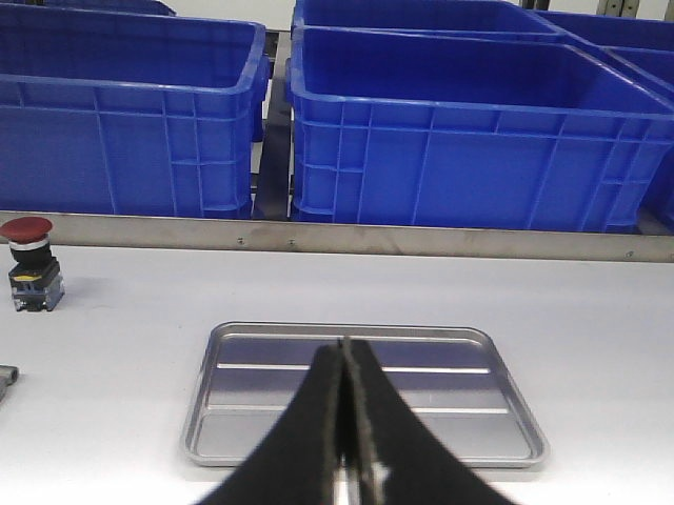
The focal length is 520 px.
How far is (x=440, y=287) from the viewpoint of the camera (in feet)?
1.766

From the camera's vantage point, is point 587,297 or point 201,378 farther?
point 587,297

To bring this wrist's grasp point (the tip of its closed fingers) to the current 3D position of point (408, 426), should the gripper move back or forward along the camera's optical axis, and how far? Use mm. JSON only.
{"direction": "back", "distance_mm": 37}

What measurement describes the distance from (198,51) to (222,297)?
443 mm

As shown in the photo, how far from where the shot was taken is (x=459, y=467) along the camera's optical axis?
6.9 centimetres

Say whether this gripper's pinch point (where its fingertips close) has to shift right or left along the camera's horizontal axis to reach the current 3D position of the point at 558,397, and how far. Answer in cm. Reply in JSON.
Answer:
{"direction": "right", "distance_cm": 16.9}

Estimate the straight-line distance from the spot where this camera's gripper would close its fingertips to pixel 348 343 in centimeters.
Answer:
1.2

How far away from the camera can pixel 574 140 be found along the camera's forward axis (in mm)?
544

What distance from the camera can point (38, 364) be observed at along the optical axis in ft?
1.290

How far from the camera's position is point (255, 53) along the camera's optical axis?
62.4cm

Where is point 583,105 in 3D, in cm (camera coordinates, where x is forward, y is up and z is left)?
(72.8, 18.8, -34.8)

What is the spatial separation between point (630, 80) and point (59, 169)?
666 millimetres

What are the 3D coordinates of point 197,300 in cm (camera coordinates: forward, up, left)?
(48.8, -5.6, 12.8)

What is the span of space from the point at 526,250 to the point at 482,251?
0.051 m

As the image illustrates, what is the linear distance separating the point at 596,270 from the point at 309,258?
12.92 inches

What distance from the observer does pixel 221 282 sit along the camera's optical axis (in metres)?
0.520

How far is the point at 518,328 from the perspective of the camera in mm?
480

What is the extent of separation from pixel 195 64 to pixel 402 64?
31.3 centimetres

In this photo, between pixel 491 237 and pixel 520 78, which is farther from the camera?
pixel 520 78

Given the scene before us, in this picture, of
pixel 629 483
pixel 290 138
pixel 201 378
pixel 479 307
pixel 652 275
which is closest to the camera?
pixel 629 483

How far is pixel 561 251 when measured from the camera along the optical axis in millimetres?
613

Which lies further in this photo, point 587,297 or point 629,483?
point 587,297

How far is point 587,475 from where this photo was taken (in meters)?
0.334

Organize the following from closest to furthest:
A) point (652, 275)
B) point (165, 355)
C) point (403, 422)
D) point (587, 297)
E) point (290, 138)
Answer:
1. point (403, 422)
2. point (165, 355)
3. point (587, 297)
4. point (652, 275)
5. point (290, 138)

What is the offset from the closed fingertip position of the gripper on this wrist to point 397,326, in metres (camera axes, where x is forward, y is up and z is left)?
(0.339, -0.044, -0.053)

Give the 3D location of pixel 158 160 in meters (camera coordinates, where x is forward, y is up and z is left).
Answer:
(0.541, 0.083, 0.182)

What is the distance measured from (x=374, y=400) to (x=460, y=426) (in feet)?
1.000
